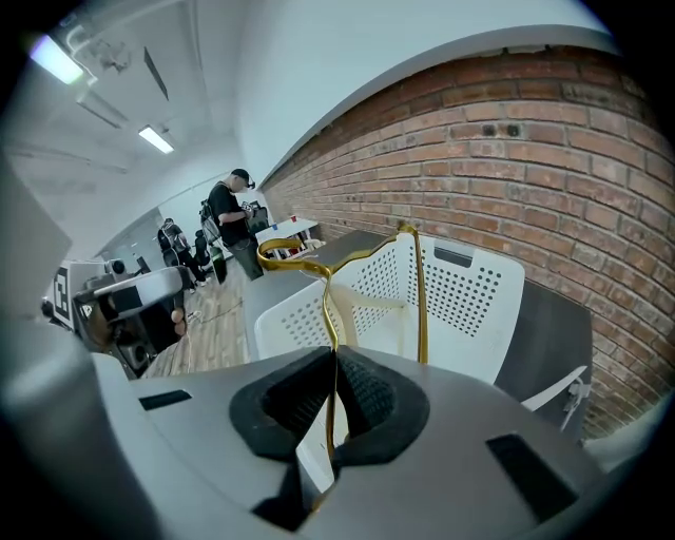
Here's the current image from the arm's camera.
* **the basket near 468,295 depth (from camera) (centimeters):** 25.5
* **pixel 289,329 observed depth (centimeters):** 26.0
* **camera-to-pixel 359,226 distance (centimeters):** 104.6
